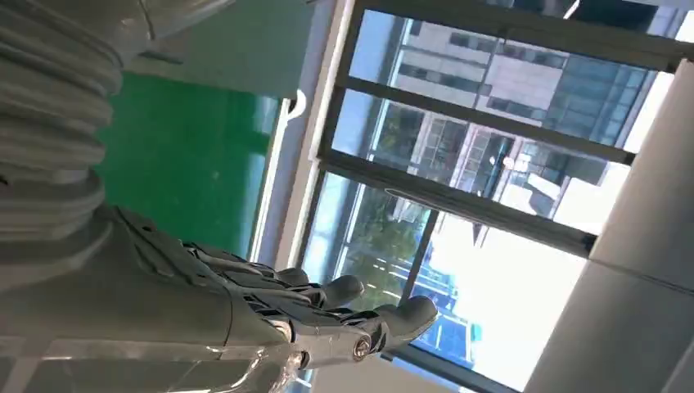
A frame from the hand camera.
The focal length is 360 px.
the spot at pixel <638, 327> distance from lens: 2.32 metres
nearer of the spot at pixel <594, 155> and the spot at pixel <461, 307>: the spot at pixel <594, 155>
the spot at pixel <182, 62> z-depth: 0.49 metres
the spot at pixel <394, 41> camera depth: 2.75 metres
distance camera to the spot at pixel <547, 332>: 2.72 metres
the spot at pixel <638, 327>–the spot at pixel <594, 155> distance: 1.17 metres
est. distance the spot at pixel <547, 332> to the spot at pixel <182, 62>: 3.10 metres
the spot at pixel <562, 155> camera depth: 2.51 metres
